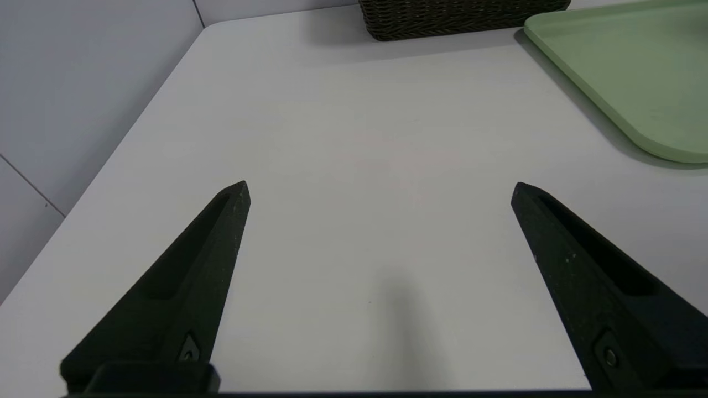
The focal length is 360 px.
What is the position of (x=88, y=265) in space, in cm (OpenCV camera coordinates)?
(-17.6, 4.3, 23.5)

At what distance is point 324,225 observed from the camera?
0.771ft

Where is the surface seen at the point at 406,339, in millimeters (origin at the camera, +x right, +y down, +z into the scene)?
(26, 68, 176)

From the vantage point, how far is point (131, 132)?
1.152 ft

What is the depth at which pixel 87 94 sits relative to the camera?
1.070 ft

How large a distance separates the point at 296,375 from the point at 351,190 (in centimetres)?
12.8

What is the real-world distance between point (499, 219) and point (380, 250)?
0.253 feet

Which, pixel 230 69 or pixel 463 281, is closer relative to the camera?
pixel 463 281

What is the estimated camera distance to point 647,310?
0.228 feet

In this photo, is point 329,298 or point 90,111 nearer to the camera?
point 329,298

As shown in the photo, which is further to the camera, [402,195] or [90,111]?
[90,111]

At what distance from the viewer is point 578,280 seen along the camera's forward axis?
8.6 cm

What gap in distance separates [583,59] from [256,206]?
1.119 feet

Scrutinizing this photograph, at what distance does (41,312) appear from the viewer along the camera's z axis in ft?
0.696

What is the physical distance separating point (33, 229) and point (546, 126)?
400mm

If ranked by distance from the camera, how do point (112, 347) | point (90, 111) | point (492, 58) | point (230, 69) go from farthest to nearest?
point (230, 69) > point (492, 58) > point (90, 111) > point (112, 347)

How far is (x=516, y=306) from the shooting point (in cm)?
18.2

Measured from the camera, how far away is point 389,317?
0.186m

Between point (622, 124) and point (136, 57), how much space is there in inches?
18.83

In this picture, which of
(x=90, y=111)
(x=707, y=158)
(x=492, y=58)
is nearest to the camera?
(x=707, y=158)

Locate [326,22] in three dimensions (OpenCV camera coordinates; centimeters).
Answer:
(-3.8, -25.4, 50.5)

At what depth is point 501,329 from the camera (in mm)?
174

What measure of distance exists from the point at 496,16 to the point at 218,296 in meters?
0.451
